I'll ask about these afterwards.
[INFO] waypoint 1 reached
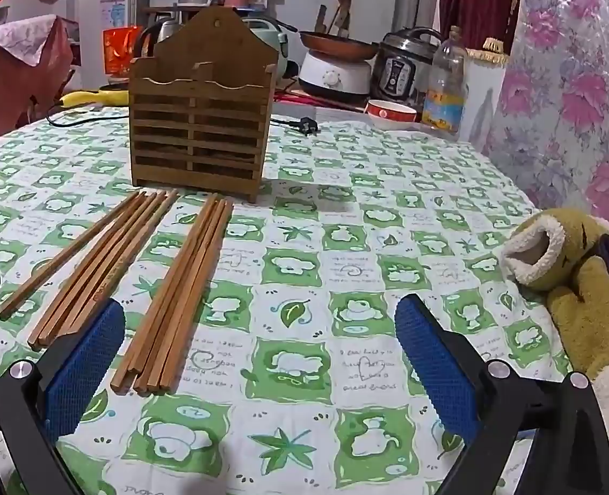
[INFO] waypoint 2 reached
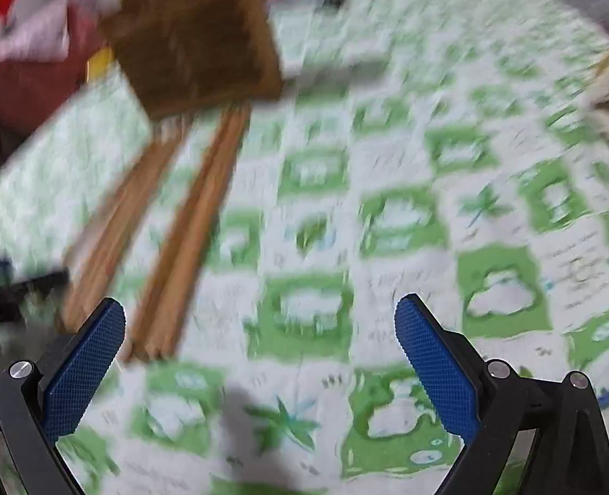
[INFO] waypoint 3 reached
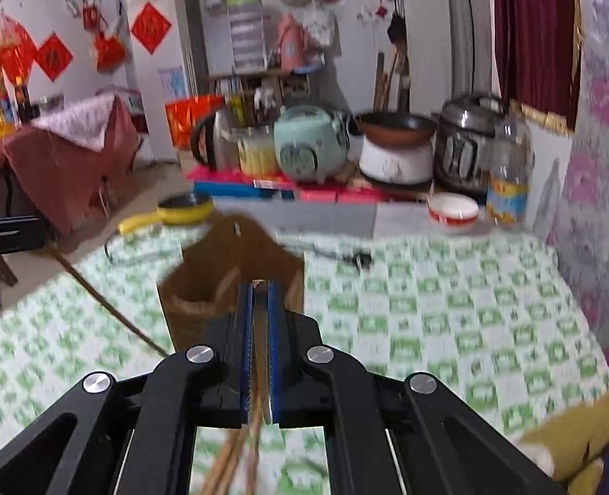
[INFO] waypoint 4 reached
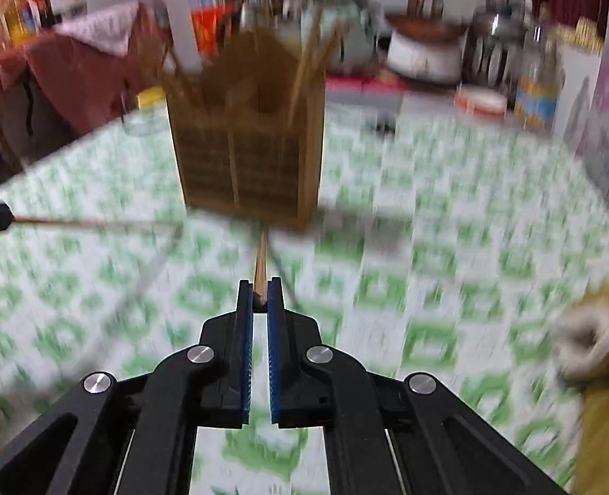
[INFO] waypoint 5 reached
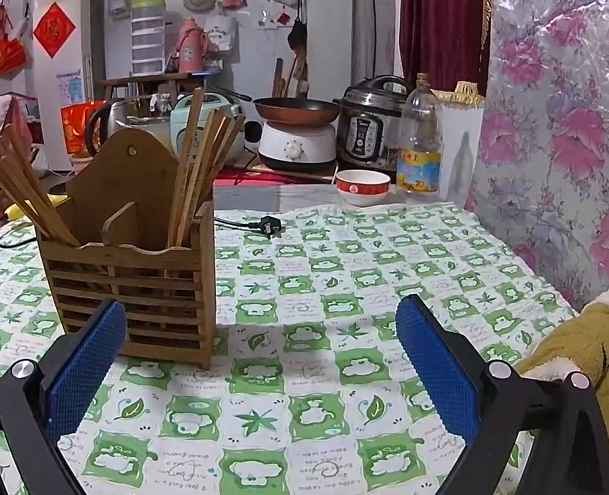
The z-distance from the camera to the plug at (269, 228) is 525 millimetres.
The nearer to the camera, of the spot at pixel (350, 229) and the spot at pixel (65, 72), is the spot at pixel (350, 229).
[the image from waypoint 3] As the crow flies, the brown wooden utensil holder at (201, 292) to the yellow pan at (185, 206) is 483 millimetres.
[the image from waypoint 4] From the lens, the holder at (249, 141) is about 285 millimetres away.
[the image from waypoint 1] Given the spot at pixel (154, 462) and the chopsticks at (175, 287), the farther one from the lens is the chopsticks at (175, 287).
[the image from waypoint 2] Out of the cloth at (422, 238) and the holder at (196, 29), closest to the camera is the cloth.
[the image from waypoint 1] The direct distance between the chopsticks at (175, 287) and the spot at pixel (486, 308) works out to 238 millimetres.
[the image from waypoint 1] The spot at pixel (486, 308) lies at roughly 239 millimetres from the camera.
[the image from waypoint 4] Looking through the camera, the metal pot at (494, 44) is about 632 millimetres away.
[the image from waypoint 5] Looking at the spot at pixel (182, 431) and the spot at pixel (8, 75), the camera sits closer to the spot at pixel (182, 431).
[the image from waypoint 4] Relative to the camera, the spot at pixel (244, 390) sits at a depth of 73 millimetres.
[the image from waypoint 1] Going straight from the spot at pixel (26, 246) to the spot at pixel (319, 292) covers 241 millimetres.
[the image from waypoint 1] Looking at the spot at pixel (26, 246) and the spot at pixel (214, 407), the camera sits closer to the spot at pixel (214, 407).
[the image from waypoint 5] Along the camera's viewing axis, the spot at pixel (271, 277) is 415 millimetres out.
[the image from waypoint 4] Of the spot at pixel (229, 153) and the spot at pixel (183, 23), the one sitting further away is the spot at pixel (183, 23).
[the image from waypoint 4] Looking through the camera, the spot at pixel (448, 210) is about 359 millimetres away.
